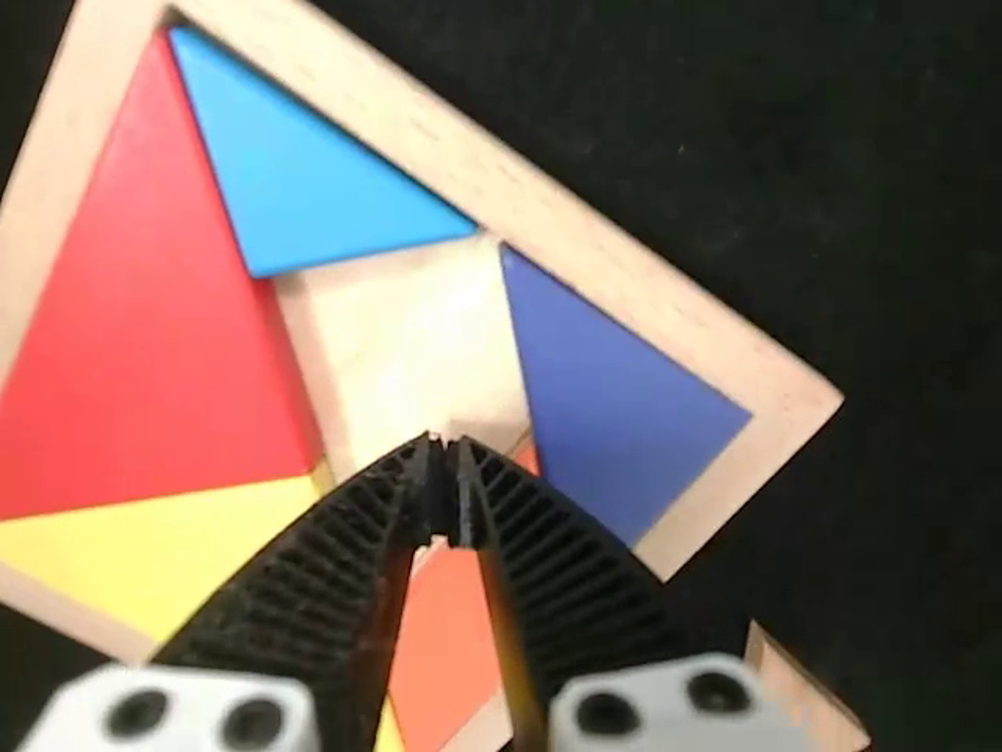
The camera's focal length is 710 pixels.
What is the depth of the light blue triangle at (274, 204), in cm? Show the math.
True span ≈ 2.2 cm
Endpoints: (241, 253), (330, 124)
Apparent span = sqrt((330 - 241)^2 + (253 - 124)^2) = 157 px
Depth = focal length * true span / apparent span = 710 * 2.2 / 157 = 9.9 cm
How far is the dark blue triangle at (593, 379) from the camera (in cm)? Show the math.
True span ≈ 2.5 cm
Endpoints: (538, 458), (627, 331)
Apparent span = sqrt((627 - 538)^2 + (458 - 331)^2) = 155 px
Depth = focal length * true span / apparent span = 710 * 2.5 / 155 = 11.5 cm
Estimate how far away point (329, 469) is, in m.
0.12
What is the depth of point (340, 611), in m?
0.09
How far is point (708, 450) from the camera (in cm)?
11.4
